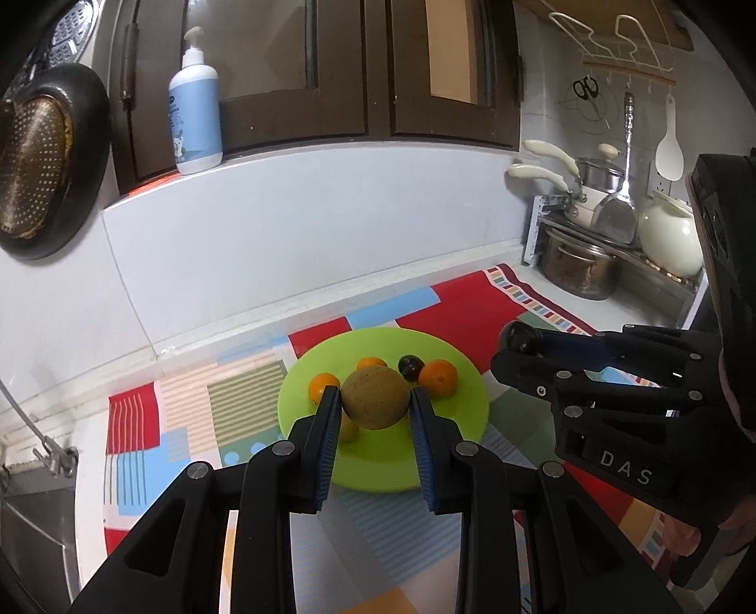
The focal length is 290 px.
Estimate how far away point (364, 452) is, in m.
0.248
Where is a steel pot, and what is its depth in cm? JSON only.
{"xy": [576, 265], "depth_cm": 45.0}
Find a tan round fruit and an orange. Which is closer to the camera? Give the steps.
Tan round fruit: pixel (373, 395), depth ~ 10.7 cm
Orange: pixel (439, 376), depth ~ 28.3 cm
Depths: 10.7 < 28.3
Closer: tan round fruit
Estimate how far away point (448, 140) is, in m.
0.432
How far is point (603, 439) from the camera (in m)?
0.060
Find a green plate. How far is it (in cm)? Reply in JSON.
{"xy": [379, 461], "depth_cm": 23.7}
